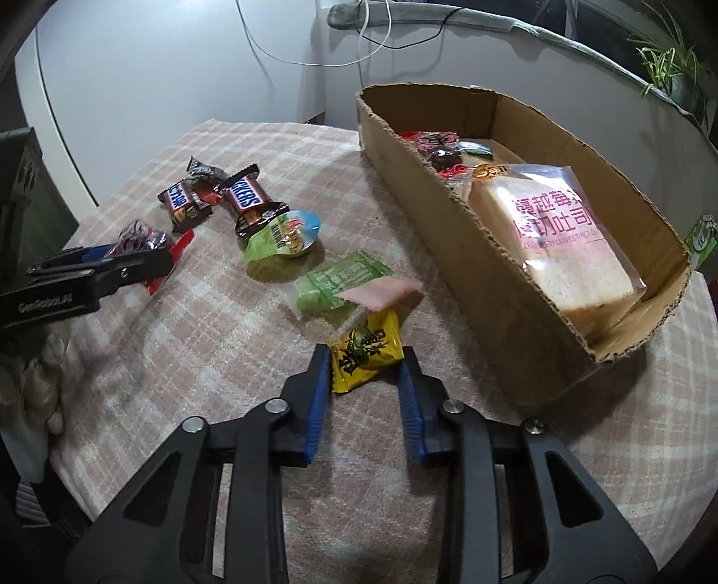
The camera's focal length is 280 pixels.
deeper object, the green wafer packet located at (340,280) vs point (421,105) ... point (421,105)
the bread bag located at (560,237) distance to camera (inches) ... 4.5
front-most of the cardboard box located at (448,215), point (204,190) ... cardboard box located at (448,215)
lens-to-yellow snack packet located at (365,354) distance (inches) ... 4.6
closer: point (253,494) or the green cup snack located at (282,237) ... point (253,494)
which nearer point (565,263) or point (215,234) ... point (565,263)
